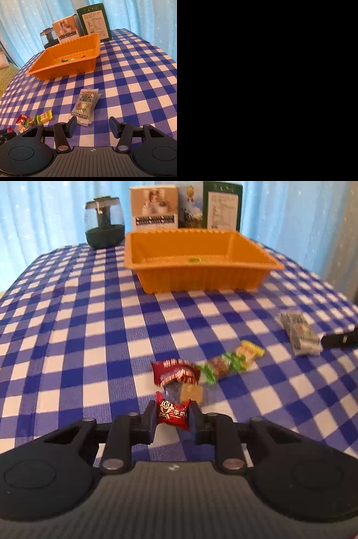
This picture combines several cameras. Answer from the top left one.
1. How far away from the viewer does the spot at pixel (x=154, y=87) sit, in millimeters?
199 mm
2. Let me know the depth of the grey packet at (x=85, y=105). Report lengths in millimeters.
200 mm
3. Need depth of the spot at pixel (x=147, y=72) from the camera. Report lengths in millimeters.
242 mm
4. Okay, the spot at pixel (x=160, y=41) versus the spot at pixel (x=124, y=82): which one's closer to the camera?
the spot at pixel (x=124, y=82)
